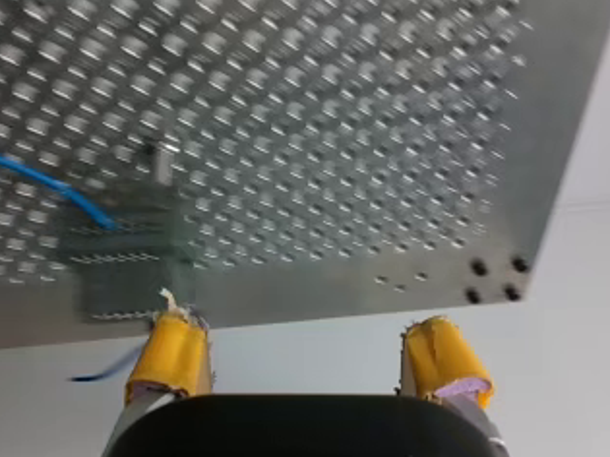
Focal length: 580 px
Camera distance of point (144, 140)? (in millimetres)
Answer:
About 329 millimetres
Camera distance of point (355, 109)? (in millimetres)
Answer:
About 331 millimetres
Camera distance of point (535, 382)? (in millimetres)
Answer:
About 610 millimetres
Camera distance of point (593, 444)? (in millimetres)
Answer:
About 580 millimetres
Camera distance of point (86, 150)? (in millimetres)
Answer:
About 329 millimetres
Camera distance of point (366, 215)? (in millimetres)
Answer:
About 386 millimetres
